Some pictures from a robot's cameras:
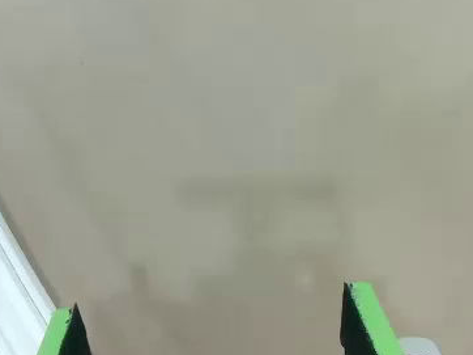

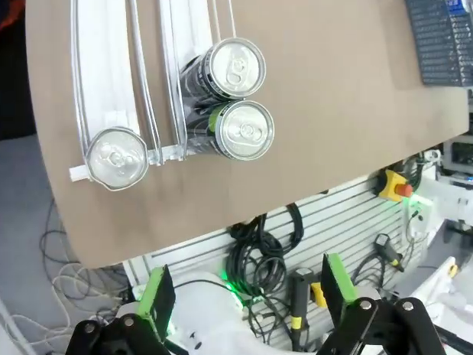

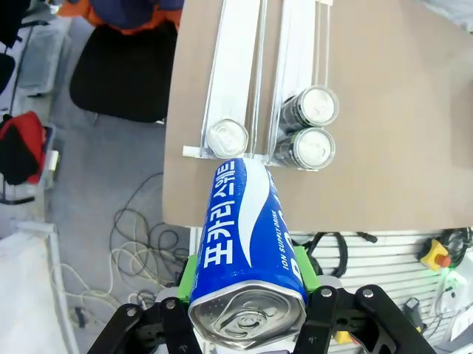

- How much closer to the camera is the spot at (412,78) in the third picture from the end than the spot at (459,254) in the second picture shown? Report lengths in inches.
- 96.1 inches
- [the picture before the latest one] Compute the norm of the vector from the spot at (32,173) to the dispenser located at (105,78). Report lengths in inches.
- Roughly 40.9 inches
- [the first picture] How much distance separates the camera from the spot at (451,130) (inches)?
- Roughly 9.6 inches
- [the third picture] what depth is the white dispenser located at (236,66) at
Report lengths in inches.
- Roughly 18.1 inches
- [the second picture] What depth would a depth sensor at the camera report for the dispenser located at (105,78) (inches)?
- Roughly 12.3 inches
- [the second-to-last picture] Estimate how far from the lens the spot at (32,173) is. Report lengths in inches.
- Roughly 40.0 inches
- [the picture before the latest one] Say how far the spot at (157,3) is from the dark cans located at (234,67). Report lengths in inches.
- Roughly 7.8 inches
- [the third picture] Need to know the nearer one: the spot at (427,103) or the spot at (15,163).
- The spot at (427,103)
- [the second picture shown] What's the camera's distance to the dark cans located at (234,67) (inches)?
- Roughly 9.2 inches
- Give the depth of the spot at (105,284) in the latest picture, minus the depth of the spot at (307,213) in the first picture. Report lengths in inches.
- 44.1 inches
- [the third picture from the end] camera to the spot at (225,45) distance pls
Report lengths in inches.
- Roughly 10.1 inches
